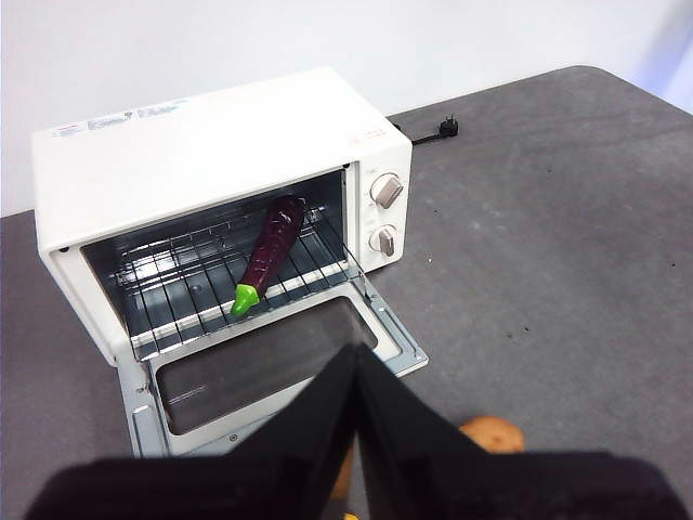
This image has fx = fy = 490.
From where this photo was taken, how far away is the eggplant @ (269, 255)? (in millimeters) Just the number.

528

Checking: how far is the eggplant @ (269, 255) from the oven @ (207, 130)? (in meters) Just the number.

0.150

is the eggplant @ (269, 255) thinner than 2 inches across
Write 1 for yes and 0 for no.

1

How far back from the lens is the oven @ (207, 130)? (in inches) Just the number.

20.9

